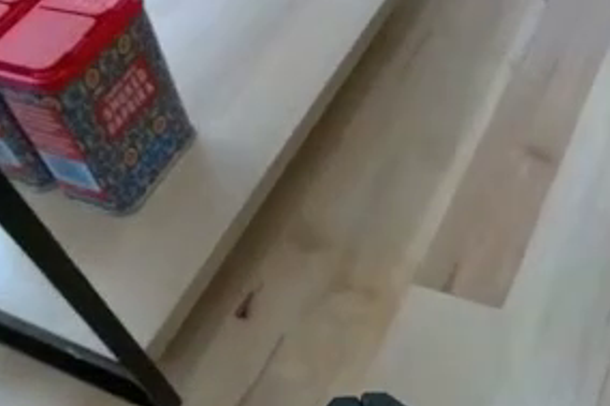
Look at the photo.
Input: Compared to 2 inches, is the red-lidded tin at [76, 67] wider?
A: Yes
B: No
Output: A
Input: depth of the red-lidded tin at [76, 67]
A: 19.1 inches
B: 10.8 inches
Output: B
